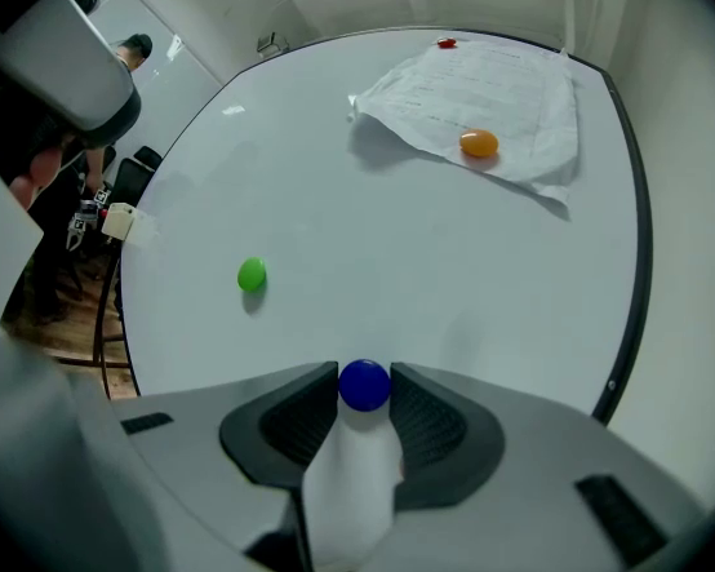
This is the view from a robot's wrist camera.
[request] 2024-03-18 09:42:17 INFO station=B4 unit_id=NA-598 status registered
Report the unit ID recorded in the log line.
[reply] The unit ID recorded is NA-598.
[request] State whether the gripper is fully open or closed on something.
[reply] The gripper is closed on a small blue object.
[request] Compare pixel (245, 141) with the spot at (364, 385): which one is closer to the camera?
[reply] The spot at (364, 385).
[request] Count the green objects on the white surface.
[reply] There is one green object on the white surface.
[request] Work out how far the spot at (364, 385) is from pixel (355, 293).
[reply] Roughly 58 mm.
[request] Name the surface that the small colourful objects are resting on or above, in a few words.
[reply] A smooth white surface with dark edging.
